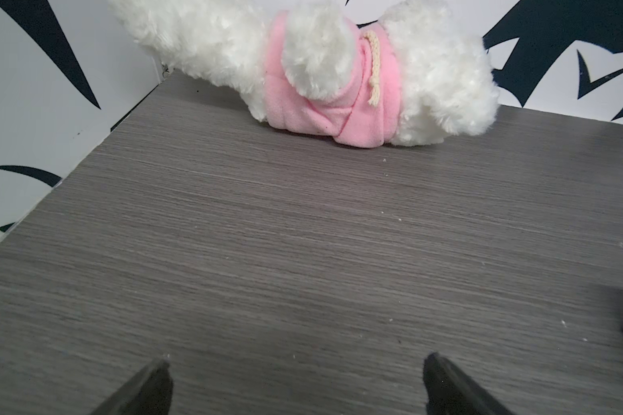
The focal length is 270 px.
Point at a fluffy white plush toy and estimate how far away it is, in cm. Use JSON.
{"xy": [395, 82], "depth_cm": 22.5}
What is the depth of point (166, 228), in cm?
20.2
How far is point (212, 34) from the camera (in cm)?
21.6
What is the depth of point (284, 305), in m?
0.17
